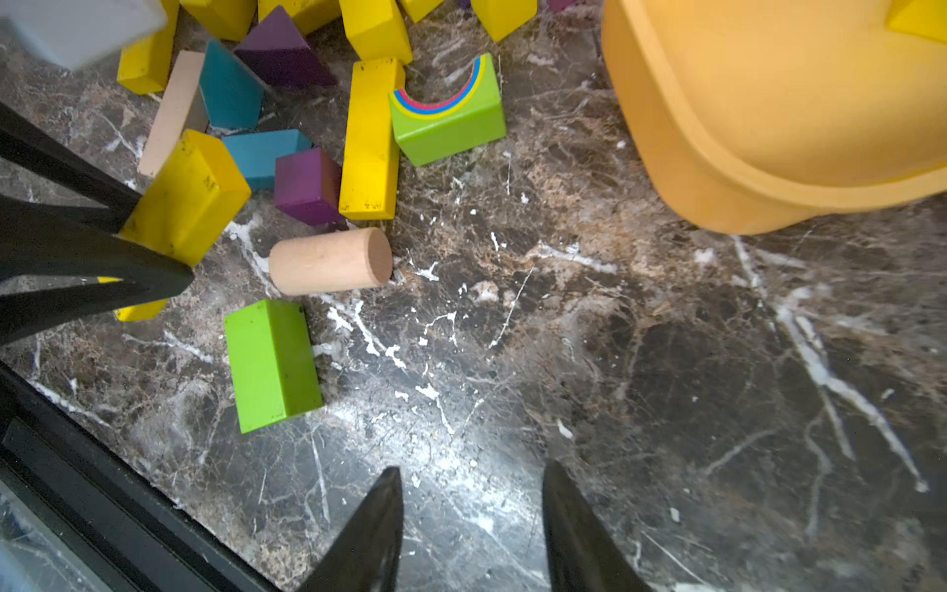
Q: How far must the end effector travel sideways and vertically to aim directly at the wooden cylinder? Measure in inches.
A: The gripper is lined up with the wooden cylinder once it moves 2.9 inches left and 1.0 inches up.
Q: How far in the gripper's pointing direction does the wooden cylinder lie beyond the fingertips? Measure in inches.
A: The approach depth from the fingertips to the wooden cylinder is about 3.9 inches.
